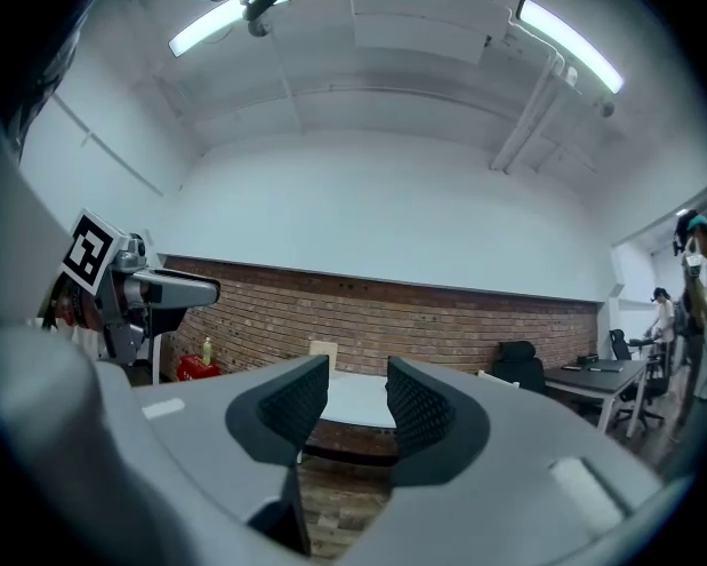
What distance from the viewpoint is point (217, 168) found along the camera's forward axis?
5.217 ft

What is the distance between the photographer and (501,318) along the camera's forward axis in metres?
1.15

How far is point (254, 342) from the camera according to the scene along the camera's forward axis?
49.73 inches

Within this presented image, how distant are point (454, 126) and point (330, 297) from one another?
2.18 metres

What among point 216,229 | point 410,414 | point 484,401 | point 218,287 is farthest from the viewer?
point 216,229

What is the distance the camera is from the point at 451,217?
4.012ft

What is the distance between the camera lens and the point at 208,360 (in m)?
1.16

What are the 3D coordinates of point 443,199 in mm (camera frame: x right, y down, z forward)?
(764, -702, 1266)

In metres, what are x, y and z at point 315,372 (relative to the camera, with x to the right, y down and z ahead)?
(-0.023, 0.054, 0.098)

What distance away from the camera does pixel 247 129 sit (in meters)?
1.52

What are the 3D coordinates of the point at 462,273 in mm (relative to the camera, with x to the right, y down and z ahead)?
(783, -60, 1122)

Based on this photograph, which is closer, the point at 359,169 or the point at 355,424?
the point at 355,424

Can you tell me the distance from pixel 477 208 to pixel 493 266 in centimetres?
53.7

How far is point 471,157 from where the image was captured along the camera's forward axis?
1365 mm

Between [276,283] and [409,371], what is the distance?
4.718 feet

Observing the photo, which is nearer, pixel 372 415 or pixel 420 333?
pixel 372 415

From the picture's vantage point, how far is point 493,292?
3.596 ft

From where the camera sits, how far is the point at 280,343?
1.25m

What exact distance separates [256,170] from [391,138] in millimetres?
1475

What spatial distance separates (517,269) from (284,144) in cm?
262.9

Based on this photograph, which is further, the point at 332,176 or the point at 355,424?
the point at 332,176

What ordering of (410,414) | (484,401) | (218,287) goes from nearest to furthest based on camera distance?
(484,401) < (410,414) < (218,287)

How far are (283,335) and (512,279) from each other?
72.71 inches
